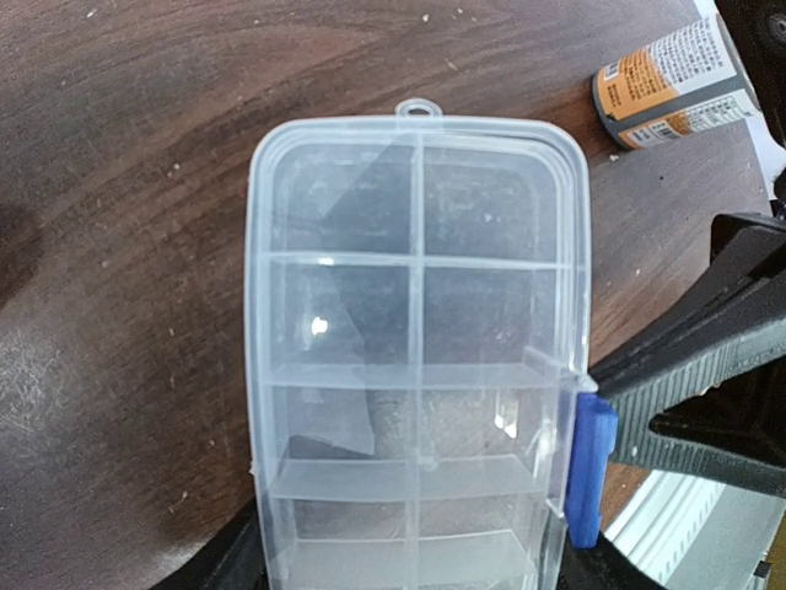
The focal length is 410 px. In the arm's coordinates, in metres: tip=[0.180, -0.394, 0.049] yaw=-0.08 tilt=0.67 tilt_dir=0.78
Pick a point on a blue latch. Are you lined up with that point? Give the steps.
Blue latch: pixel (593, 430)
Spot straight below the gripper: (408, 522)
Gap right in the image ~ 0.017 m
Gap up in the image ~ 0.029 m
Image right, in the arm's axes = (cos(yaw), sin(yaw)) = (cos(-0.08), sin(-0.08)) = (0.997, -0.080)
Image up, in the arm's axes = (-sin(yaw), cos(yaw)) = (0.080, 0.997)
Move = gap right * image right + gap up * image up = 0.017 * (0.997, -0.080) + 0.029 * (0.080, 0.997) = (0.019, 0.028) m
New position = tip + move = (0.180, -0.394) + (0.019, 0.028) = (0.199, -0.366) m
Length of the move = sqrt(0.019**2 + 0.028**2) = 0.034 m
Lined up (within 0.02 m)? 0.034 >= 0.02, so no
